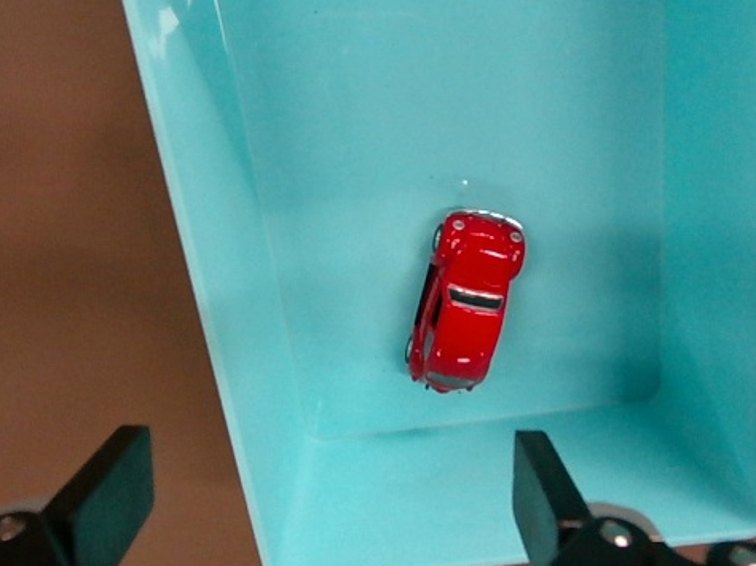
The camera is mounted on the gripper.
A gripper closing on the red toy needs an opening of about 1.8 inches.
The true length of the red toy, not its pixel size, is 4.0 inches.
